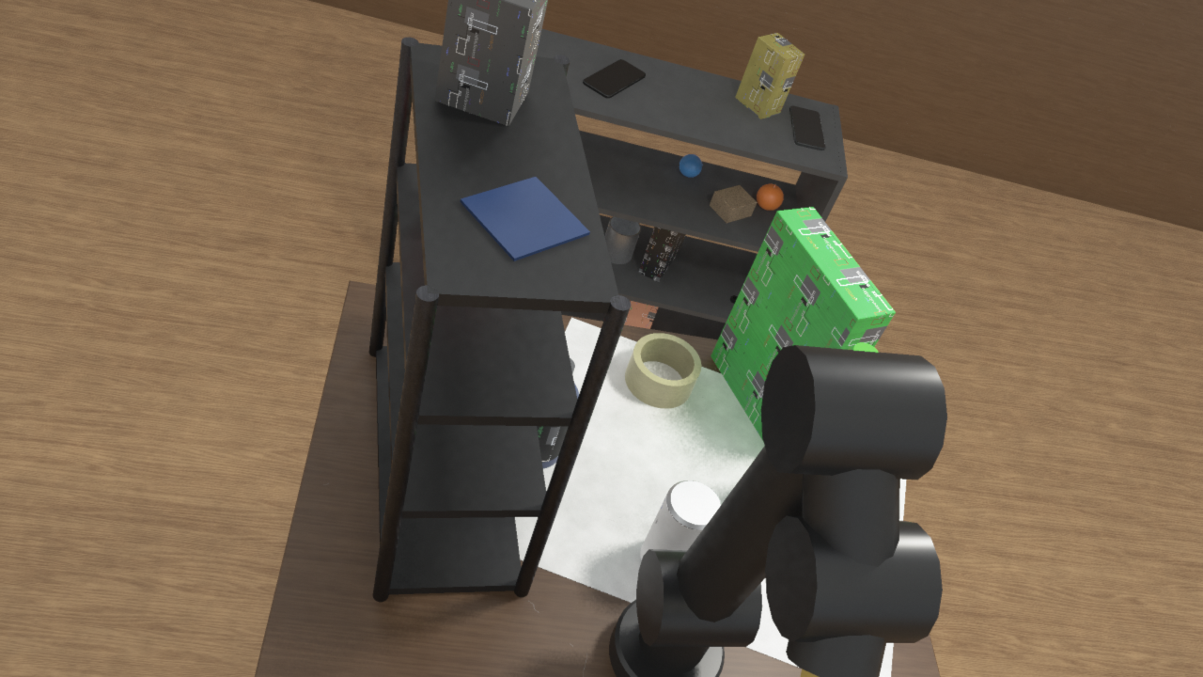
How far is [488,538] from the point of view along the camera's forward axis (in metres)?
1.183

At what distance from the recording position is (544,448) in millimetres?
1250

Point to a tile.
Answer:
(524, 218)

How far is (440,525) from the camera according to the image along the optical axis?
118.0 centimetres

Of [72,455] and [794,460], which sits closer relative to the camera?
[794,460]

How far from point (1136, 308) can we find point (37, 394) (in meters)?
3.324

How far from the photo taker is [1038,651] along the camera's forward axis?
2.438 metres

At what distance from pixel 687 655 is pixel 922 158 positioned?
316.4 cm

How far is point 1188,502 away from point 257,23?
3253 mm

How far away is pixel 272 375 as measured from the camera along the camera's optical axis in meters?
2.469

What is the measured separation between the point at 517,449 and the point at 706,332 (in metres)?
1.861

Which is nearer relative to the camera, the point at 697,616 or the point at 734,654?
the point at 697,616

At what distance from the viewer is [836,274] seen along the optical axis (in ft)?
4.050

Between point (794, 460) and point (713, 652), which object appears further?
point (713, 652)

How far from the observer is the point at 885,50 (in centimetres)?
355.7

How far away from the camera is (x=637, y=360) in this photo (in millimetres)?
1382

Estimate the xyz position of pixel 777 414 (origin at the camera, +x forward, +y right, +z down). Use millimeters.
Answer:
(769, 132, 57)

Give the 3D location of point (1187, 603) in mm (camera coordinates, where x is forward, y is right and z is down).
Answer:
(2649, 1512, 683)
